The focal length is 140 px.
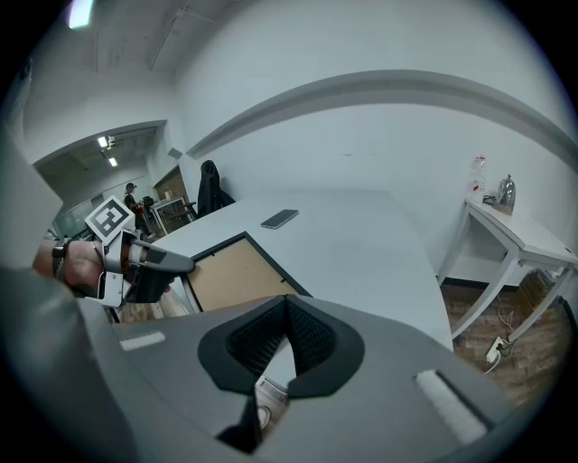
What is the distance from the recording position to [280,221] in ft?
1.597

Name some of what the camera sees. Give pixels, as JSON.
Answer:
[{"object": "white side table", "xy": [518, 238]}]

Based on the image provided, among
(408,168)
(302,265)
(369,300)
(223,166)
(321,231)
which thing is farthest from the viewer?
(223,166)

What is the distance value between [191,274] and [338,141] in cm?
103.4

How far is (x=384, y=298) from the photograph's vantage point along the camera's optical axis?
178 millimetres

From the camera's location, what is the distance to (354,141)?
2.473ft

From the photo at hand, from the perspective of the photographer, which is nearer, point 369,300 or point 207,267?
point 369,300

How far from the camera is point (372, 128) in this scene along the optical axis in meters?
0.658

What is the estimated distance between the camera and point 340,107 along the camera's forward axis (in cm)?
68.4

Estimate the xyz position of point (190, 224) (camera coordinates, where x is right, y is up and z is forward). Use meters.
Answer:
(-0.526, 0.025, 0.634)

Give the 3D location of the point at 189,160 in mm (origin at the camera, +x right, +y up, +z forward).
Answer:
(-1555, 1071, 1716)

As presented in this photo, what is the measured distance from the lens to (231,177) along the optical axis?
1.519 meters

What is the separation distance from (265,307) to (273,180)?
125.6cm

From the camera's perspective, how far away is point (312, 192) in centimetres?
87.8

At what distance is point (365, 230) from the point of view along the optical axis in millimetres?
370

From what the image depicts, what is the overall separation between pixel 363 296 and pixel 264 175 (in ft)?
4.232

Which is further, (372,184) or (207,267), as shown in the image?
(372,184)

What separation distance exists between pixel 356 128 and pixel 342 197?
496mm
